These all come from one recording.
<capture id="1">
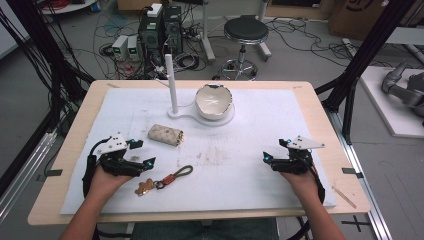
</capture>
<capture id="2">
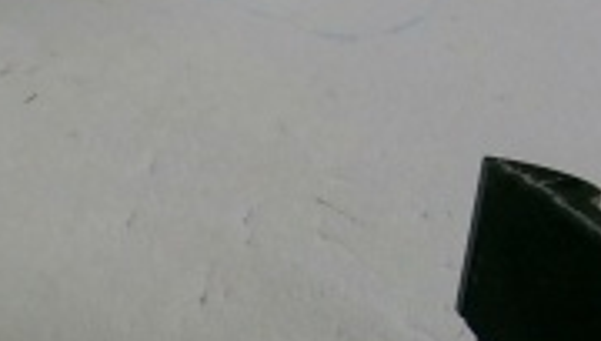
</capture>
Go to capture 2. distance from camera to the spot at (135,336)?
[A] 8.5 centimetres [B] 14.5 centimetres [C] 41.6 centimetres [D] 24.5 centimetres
B
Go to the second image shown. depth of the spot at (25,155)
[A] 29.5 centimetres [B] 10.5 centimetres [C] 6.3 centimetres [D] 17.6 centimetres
D
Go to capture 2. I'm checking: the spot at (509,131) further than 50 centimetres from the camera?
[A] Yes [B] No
B
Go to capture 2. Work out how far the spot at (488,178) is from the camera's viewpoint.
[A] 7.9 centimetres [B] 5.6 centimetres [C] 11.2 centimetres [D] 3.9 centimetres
C
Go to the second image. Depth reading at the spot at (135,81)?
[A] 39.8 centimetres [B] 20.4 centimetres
B
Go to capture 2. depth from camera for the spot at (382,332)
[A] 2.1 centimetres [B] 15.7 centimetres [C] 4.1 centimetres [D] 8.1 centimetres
B
